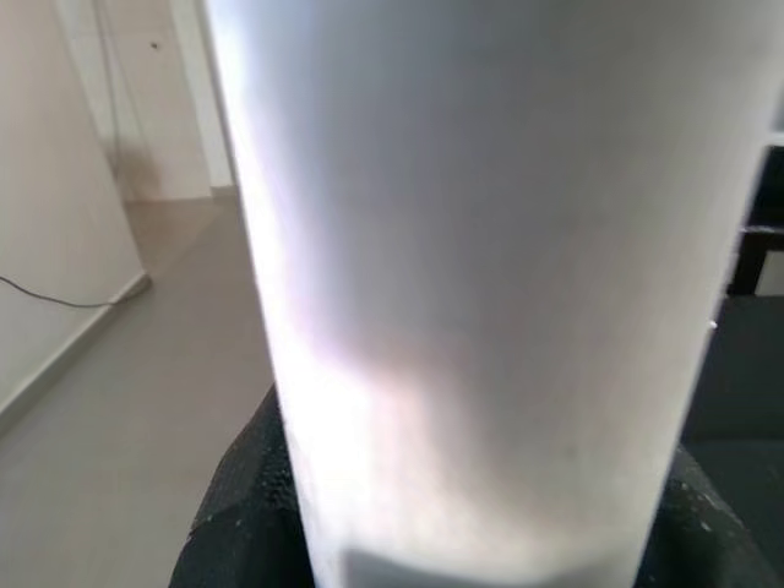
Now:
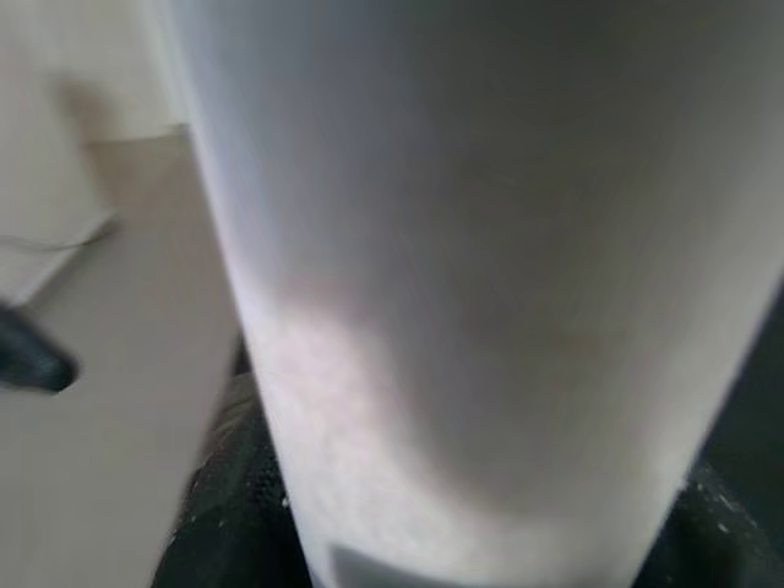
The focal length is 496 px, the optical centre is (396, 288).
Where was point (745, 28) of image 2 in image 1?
out of view
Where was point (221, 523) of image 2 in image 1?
on the gripper
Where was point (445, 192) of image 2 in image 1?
out of view
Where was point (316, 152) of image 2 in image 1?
out of view
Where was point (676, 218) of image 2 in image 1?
out of view
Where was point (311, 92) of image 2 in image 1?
out of view
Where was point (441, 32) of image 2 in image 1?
out of view
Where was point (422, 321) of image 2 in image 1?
out of view
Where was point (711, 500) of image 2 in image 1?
on the gripper
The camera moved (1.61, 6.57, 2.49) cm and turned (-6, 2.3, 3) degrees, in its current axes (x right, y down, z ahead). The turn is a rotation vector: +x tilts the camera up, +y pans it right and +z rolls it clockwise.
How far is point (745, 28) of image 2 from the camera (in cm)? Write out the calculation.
Same point in image 1: out of view, so can't triangulate
Depth by eye ≈ 4.0 cm
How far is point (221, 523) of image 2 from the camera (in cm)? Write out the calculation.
Same point in image 1: it moves with the camera, so can't triangulate
Depth by eye ≈ 5.8 cm
